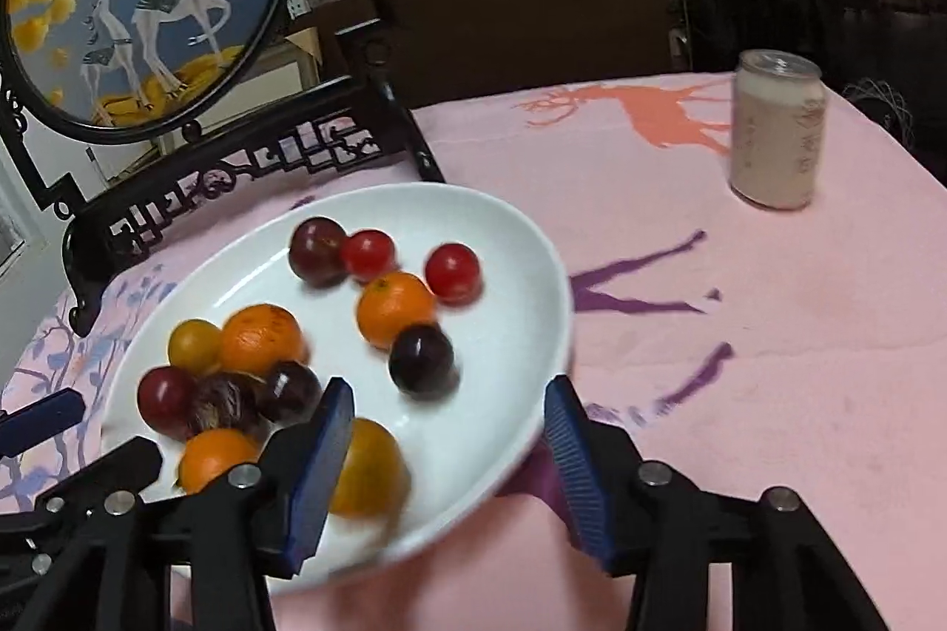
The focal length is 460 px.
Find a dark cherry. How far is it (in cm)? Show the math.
Position in the image: (422, 359)
Edges: (389, 371), (454, 356)
Size in pixels = sqrt((454 - 389)^2 + (371 - 356)^2) = 67 px
Real size: about 2.7 cm
Distance from the camera = focal length * real size / size in pixels = 460 * 2.7 / 67 = 18.5 cm
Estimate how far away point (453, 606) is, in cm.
12.6
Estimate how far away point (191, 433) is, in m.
0.180
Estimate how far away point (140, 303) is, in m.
0.330
